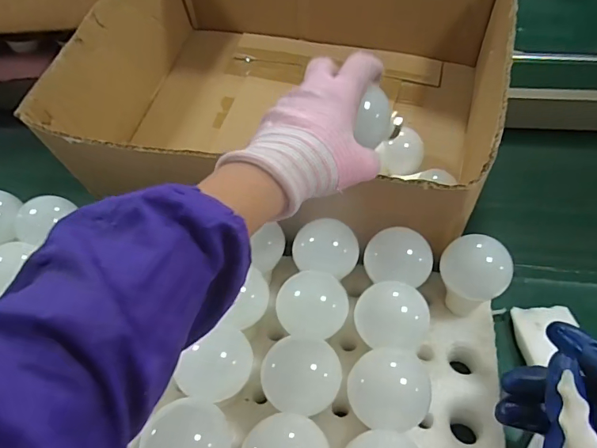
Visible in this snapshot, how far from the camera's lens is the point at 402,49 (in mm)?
673

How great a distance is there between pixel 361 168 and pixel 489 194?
33.6cm

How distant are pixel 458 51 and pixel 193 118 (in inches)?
15.21

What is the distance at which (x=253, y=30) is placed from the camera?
2.353 ft

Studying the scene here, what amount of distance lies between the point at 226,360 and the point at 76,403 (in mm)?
163

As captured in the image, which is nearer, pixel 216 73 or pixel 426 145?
pixel 426 145

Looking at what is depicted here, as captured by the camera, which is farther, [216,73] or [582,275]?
[216,73]

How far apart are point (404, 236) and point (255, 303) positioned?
0.146 metres

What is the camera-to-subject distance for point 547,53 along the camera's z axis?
82.0 cm

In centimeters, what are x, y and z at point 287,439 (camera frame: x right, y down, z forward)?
(-0.7, 14.7, 29.6)

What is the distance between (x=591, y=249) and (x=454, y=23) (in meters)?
0.343

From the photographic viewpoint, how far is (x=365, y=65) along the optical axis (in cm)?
33.5

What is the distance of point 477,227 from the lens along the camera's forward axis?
54.1cm

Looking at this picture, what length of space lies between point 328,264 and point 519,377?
176 mm

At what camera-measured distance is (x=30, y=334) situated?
185 mm

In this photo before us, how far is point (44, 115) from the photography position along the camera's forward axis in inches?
20.20

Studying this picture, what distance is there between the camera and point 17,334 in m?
0.184

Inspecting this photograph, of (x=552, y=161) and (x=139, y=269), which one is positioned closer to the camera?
(x=139, y=269)

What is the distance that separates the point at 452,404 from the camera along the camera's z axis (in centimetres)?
36.4

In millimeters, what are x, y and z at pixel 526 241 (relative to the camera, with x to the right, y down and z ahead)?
(275, 22, 527)

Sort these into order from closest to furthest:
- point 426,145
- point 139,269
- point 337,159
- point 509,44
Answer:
point 139,269 → point 337,159 → point 509,44 → point 426,145

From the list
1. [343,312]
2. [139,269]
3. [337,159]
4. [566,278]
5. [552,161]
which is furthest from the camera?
[552,161]

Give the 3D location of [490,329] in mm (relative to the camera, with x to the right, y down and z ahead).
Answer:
(183, 101, 411)
